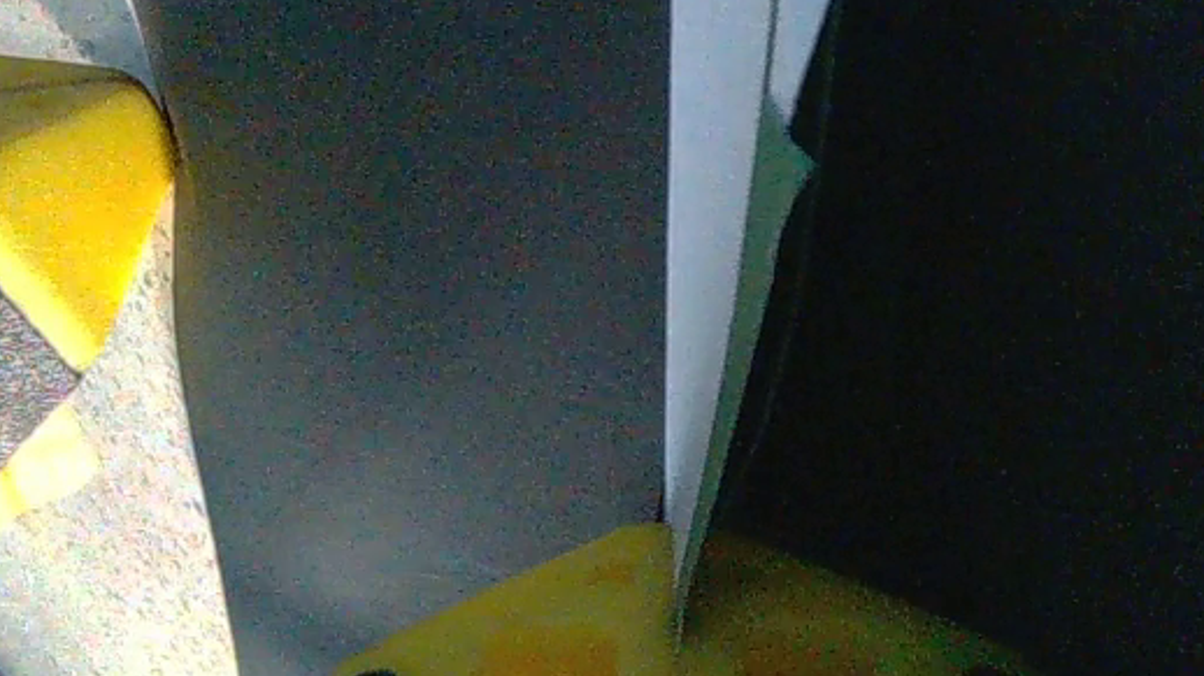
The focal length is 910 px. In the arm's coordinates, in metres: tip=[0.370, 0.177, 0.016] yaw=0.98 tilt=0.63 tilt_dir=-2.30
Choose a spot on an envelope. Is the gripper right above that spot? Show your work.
Envelope: at (407, 133)
Where the gripper would land: (711, 540)
Gap right in the picture ≈ -0.039 m
Gap up in the picture ≈ 0.040 m
Picture right, in the arm's axes = (cos(yaw), sin(yaw)) = (cos(0.98), sin(0.98)) = (0.557, 0.830)
Picture up, in the arm's axes = (-sin(yaw), cos(yaw)) = (-0.830, 0.557)
Move = gap right · picture right + gap up · picture up = -0.039 · (0.557, 0.830) + 0.040 · (-0.830, 0.557) = (-0.055, -0.010) m
Goal = tip + move = (0.370, 0.177) + (-0.055, -0.010) = (0.315, 0.167) m
Length of the move = √((-0.055)² + (-0.010)²) = 0.056 m
Lined up (within 0.02 m)? 0.056 ≥ 0.02, so no
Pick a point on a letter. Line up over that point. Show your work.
Letter: at (721, 203)
Where the gripper would land: (711, 540)
Gap right in the picture ≈ 0.007 m
Gap up in the picture ≈ 0.043 m
Picture right, in the arm's axes = (cos(yaw), sin(yaw)) = (cos(0.98), sin(0.98)) = (0.557, 0.830)
Picture up, in the arm's axes = (-sin(yaw), cos(yaw)) = (-0.830, 0.557)
Move = gap right · picture right + gap up · picture up = 0.007 · (0.557, 0.830) + 0.043 · (-0.830, 0.557) = (-0.032, 0.030) m
Goal = tip + move = (0.370, 0.177) + (-0.032, 0.030) = (0.338, 0.207) m
Length of the move = √((-0.032)² + 0.030²) = 0.044 m
Lined up before the move (within 0.02 m)? 0.044 ≥ 0.02, so no
